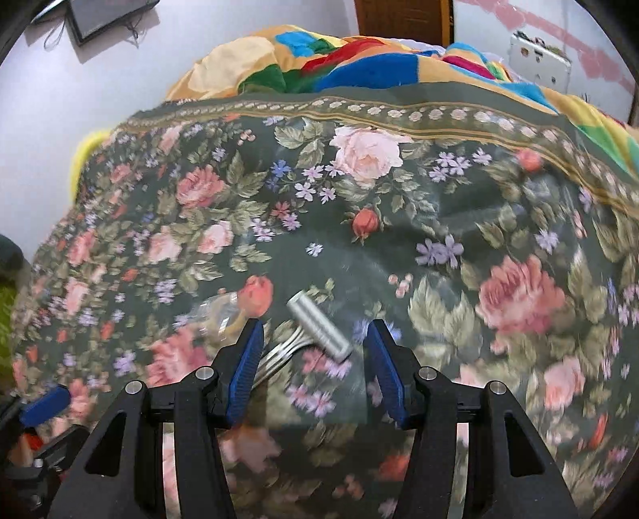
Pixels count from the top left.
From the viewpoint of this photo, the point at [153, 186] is 25.2 cm away.
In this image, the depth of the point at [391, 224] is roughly 14.8 cm.
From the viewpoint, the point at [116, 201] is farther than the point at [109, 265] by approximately 6.2 cm.
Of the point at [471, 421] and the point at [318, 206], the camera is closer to the point at [471, 421].
